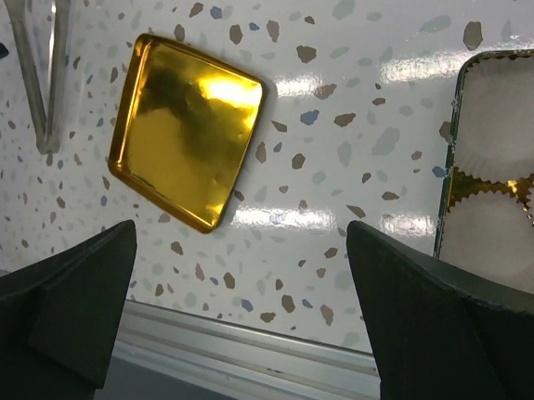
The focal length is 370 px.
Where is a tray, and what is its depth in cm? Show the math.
Position in the image: (188, 112)
Opposite edges: (153, 203), (205, 55)
Span in pixels = √((205 - 153)² + (203 - 55)²) = 157 px
Real span ≈ 17.7 cm
Depth = focal length · real span / span in pixels = 370 · 17.7 / 157 = 41.7 cm
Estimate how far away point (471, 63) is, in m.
0.23
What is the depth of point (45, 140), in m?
0.54
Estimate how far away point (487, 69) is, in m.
0.24
